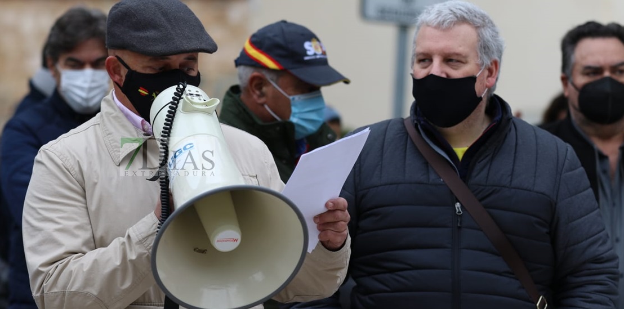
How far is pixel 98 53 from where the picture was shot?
8516mm

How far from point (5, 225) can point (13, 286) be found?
178 cm

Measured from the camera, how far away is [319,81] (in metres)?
7.83

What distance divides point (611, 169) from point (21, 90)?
12331 millimetres

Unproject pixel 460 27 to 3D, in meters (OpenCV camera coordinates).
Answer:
(0.56, -0.48, 6.34)

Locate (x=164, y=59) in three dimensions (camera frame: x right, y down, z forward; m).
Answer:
(-0.44, -0.28, 4.97)

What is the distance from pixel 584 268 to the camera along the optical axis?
609cm

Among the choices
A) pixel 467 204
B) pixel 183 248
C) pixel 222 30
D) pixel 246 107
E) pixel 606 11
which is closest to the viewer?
pixel 183 248

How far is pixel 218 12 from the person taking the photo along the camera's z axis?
1714 cm

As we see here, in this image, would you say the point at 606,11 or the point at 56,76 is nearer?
the point at 56,76

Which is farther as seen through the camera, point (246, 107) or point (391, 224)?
point (246, 107)

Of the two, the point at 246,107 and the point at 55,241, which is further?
the point at 246,107

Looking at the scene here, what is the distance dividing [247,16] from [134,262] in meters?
12.7

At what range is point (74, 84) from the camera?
326 inches

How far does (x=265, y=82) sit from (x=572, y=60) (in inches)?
61.1

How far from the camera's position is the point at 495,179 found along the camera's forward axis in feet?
20.0

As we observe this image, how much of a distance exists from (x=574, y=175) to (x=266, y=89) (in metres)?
2.14

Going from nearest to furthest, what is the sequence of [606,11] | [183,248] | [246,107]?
[183,248]
[246,107]
[606,11]

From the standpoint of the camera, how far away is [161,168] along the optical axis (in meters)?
4.46

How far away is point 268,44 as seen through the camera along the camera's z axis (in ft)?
26.3

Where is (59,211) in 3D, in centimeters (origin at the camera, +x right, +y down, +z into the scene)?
(-73, 16, 480)

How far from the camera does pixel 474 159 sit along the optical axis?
6.19m

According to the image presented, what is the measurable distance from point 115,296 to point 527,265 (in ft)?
6.39
